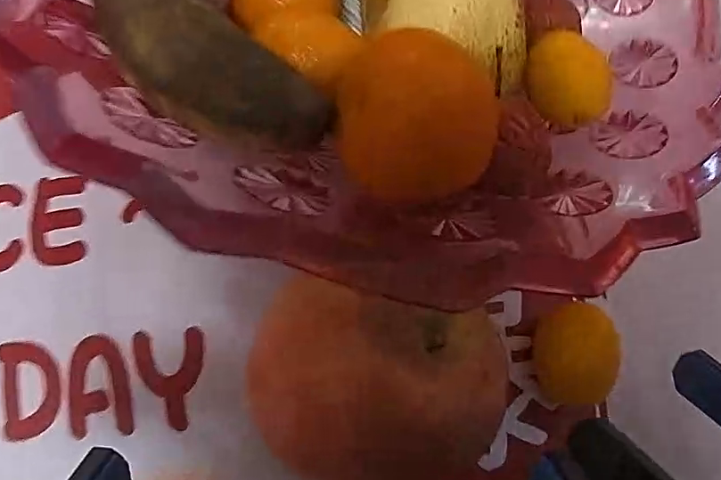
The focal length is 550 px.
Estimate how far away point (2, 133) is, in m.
0.17
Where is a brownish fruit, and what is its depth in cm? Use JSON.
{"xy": [377, 398], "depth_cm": 12.0}
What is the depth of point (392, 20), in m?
0.14
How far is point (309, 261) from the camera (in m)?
0.11
